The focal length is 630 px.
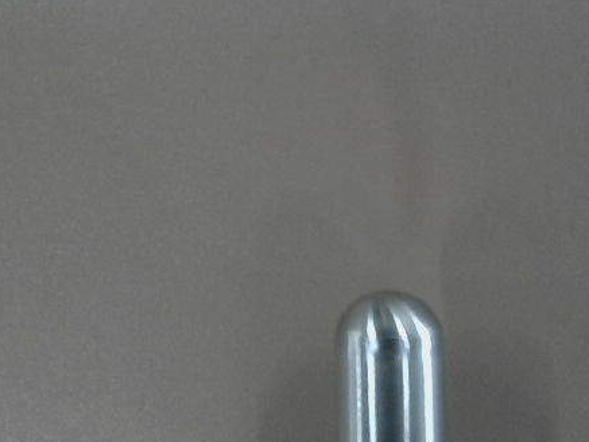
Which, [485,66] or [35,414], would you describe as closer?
[485,66]

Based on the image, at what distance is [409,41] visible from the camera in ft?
0.553

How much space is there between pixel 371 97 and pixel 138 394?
4.29 inches

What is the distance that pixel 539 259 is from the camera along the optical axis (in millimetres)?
166

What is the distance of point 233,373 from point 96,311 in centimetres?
4.4

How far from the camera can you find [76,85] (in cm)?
18.4

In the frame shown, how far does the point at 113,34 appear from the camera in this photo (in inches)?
7.14

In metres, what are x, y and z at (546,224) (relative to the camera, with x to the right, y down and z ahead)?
(0.069, 0.001, 0.166)

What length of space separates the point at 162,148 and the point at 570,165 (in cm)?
11.3

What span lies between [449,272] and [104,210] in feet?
0.327

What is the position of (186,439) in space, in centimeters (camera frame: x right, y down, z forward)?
(-3.2, 6.5, 18.6)

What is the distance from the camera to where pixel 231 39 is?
176 millimetres

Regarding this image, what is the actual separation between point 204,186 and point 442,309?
0.075 meters

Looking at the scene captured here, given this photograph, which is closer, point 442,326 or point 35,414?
point 442,326

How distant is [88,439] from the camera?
0.191 m

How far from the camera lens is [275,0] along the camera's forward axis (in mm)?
174

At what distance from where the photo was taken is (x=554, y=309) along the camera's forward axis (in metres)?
0.167

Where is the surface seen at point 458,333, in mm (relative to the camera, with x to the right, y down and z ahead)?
(46, 31, 171)

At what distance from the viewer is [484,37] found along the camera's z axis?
0.165 meters
